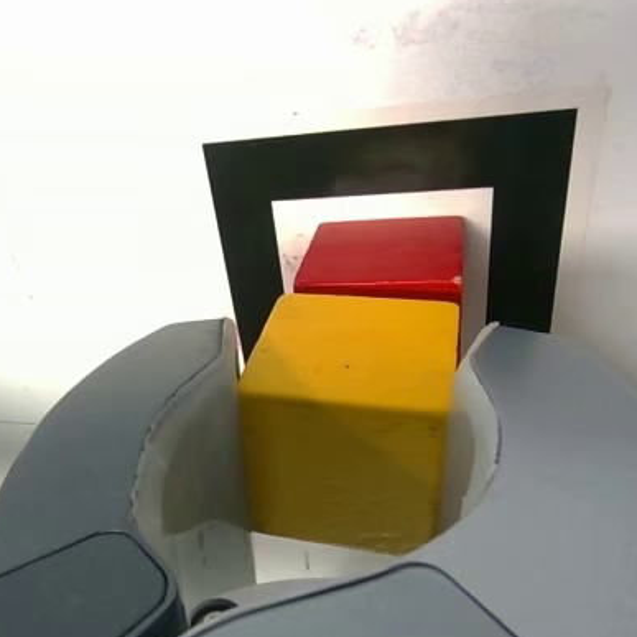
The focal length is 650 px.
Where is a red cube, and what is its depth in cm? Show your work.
Pixel: (399, 257)
Endpoints: (306, 255), (462, 261)
Size in pixels = √((462 − 306)² + (261 − 255)²) = 156 px
Physical size ≈ 4.0 cm
Depth = focal length × physical size ÷ size in pixels = 650 × 4.0 ÷ 156 = 16.7 cm
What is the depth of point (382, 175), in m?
0.177
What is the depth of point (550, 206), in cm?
17.0
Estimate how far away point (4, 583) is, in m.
0.072
